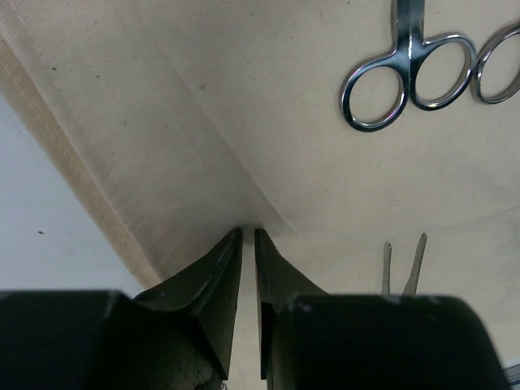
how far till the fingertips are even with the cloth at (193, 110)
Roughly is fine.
0.01 m

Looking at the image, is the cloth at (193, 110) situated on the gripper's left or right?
left

